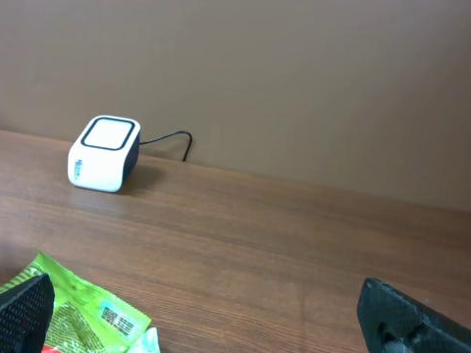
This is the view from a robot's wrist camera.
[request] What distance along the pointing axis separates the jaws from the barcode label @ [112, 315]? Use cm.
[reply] about 12.0 cm
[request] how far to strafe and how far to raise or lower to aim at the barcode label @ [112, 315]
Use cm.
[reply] left 7.9 cm, down 14.6 cm
